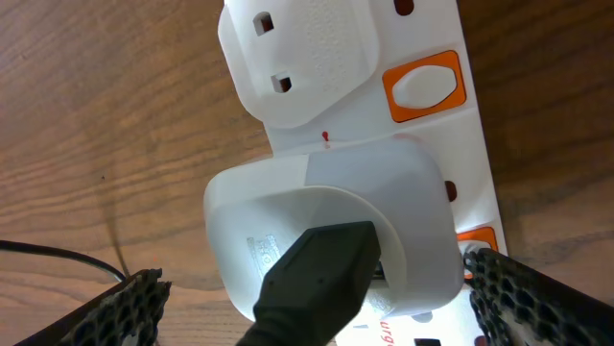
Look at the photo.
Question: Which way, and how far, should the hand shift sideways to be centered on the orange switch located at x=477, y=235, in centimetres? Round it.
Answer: My estimate is 5 centimetres right.

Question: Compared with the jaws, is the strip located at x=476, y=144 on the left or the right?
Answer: I'm going with right.

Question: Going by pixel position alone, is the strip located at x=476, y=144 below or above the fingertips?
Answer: In the photo, the strip located at x=476, y=144 is above the fingertips.

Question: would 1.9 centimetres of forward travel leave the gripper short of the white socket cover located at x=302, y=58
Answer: yep

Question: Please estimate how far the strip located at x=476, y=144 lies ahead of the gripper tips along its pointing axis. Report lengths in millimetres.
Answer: 14 millimetres.

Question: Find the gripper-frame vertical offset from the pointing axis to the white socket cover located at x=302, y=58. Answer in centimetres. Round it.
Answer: Move 6 centimetres up.

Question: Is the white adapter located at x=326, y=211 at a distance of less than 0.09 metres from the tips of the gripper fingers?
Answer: yep

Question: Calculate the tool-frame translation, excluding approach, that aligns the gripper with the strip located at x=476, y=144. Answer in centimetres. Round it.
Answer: It's 5 centimetres right and 4 centimetres up.

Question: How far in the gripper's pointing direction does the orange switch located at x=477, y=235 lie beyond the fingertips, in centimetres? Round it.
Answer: About 1 centimetre along the axis.

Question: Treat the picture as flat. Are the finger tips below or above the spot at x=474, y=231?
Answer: In the picture, the finger tips are below the spot at x=474, y=231.

